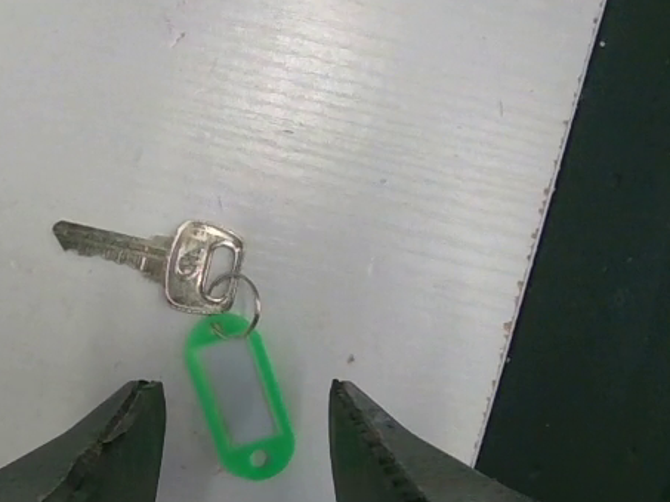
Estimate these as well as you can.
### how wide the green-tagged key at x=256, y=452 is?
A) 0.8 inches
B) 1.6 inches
A

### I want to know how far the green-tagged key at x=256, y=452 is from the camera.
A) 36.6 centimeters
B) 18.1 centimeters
B

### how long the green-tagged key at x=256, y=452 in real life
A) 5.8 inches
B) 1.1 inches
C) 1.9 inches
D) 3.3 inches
C

